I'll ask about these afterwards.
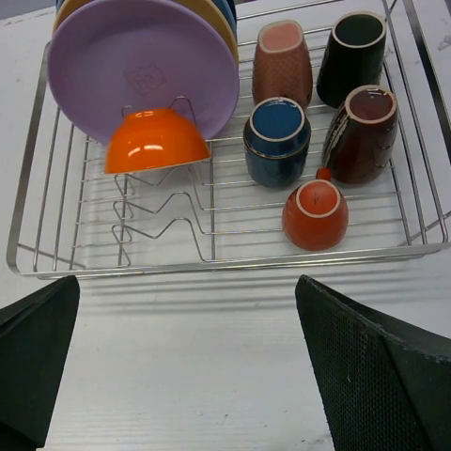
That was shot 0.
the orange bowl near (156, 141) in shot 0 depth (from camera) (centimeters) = 35
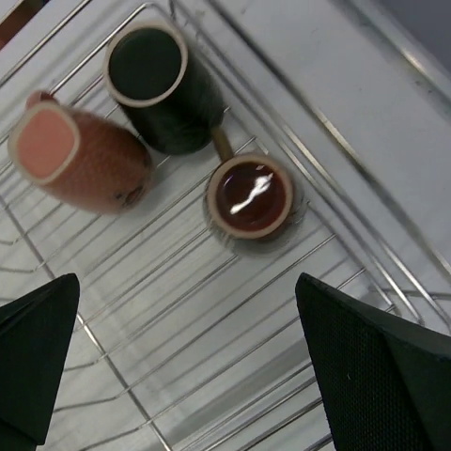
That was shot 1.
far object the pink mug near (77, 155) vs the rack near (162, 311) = rack
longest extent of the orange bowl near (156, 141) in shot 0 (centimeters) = 9
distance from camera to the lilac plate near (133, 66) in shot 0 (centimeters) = 38
